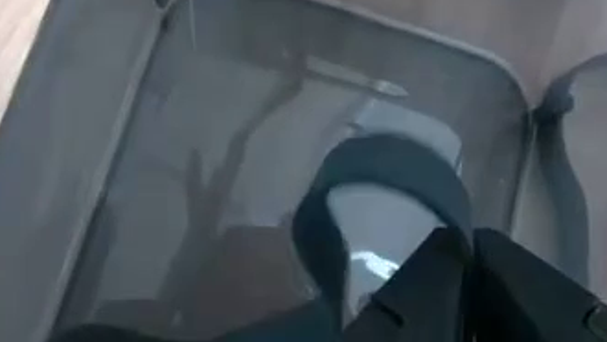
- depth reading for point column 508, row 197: 18.4 cm
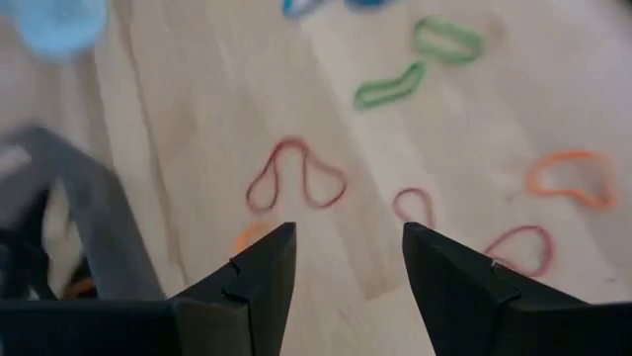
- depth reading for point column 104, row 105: 35.3 cm
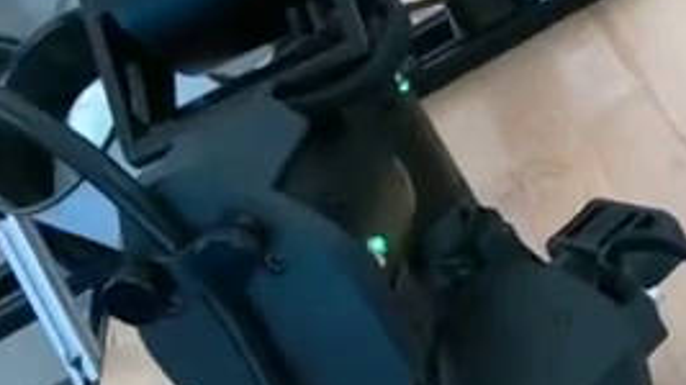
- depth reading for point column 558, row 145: 51.1 cm
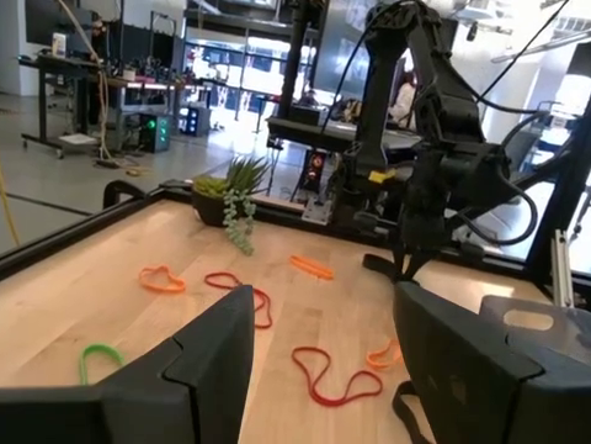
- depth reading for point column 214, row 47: 497.1 cm
